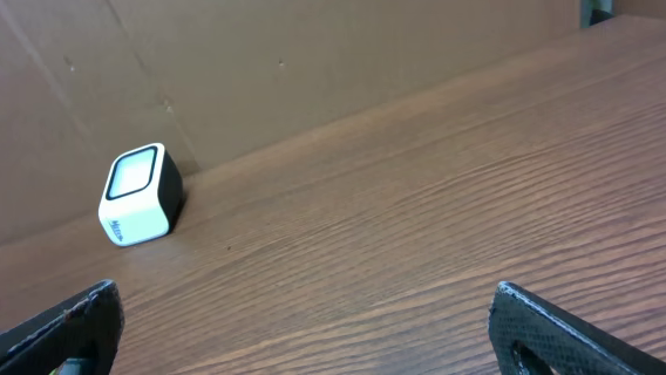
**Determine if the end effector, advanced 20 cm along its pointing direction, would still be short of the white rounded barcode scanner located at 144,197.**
yes

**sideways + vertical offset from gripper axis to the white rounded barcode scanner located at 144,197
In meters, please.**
To center the white rounded barcode scanner located at 144,197 on the tool axis, the gripper moves 0.209 m to the left and 0.174 m down.

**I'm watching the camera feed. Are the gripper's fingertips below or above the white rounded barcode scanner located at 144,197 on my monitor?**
In the picture, the gripper's fingertips are below the white rounded barcode scanner located at 144,197.

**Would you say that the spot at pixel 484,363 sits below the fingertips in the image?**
Yes.

